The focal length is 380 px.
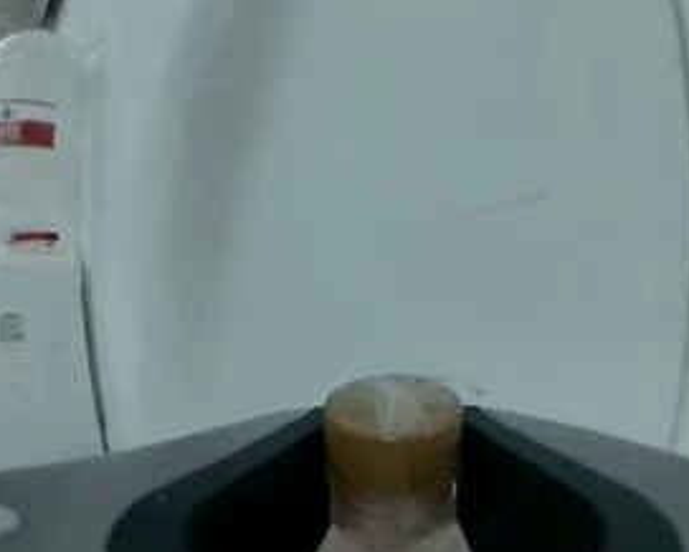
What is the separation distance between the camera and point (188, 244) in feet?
1.21

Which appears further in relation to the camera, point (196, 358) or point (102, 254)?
point (102, 254)

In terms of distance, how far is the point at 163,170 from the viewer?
1.344 feet

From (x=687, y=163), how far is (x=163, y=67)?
1.679 ft

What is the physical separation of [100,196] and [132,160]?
0.24 metres

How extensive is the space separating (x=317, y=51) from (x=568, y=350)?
219 millimetres

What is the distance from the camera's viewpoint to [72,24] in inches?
47.92

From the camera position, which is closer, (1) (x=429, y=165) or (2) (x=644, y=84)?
(2) (x=644, y=84)

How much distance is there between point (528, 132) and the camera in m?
0.14

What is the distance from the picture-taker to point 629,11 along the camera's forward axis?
0.322 ft

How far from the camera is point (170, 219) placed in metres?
0.40

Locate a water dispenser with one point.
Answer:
(18, 330)

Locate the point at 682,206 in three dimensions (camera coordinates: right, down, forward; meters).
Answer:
(0.118, -0.021, 0.101)

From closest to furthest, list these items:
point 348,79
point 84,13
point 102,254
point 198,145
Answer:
point 348,79
point 198,145
point 102,254
point 84,13

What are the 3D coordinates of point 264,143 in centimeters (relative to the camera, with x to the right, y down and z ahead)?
(-5.9, -9.4, 26.4)

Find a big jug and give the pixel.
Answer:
[13, 158]

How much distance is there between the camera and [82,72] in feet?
2.42

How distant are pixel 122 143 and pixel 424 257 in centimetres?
55.7

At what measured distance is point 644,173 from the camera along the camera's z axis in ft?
0.36
